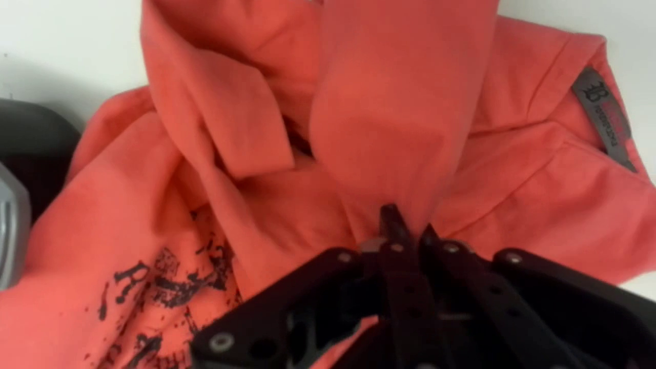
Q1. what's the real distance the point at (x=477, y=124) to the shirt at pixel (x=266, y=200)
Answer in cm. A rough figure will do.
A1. Roughly 11 centimetres in a straight line.

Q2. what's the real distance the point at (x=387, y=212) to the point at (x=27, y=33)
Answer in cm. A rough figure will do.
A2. Roughly 26 centimetres in a straight line.

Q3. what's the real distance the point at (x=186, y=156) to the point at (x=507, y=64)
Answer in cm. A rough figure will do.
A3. Roughly 16 centimetres in a straight line.

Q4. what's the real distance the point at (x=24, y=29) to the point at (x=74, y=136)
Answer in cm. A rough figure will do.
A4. Roughly 8 centimetres in a straight line.

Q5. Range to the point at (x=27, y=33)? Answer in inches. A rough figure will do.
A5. It's roughly 9 inches from the lens.

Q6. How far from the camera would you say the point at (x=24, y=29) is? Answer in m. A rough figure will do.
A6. It's 0.24 metres away.

